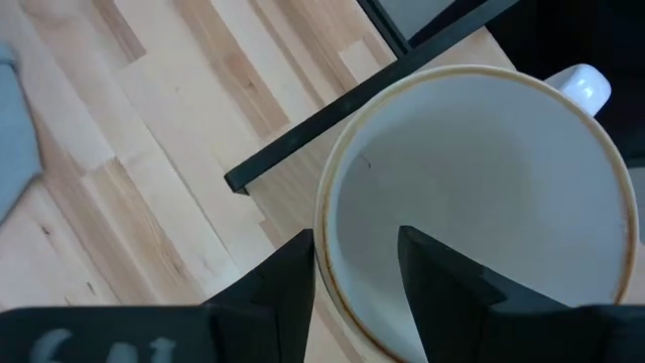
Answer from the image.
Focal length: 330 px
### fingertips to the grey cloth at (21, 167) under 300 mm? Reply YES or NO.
NO

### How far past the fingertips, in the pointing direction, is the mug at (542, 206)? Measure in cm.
2.1

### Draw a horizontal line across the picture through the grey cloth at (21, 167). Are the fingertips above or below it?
below

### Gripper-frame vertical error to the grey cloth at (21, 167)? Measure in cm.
down by 4.2

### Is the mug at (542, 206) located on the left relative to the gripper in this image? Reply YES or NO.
NO

